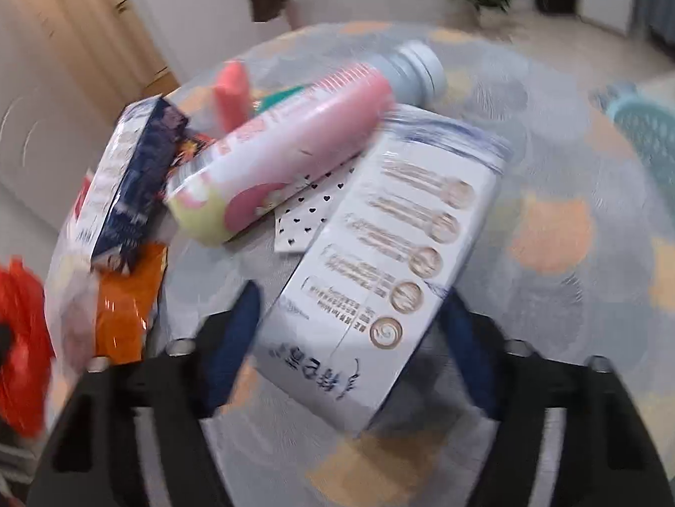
1. Any idea how wide the pink bottle at [276, 153] is?
About 0.044 metres.
2. In the actual world, the orange bag at [126, 298] is how far from the pink bottle at [276, 153]?
Best guess: 0.149 metres.
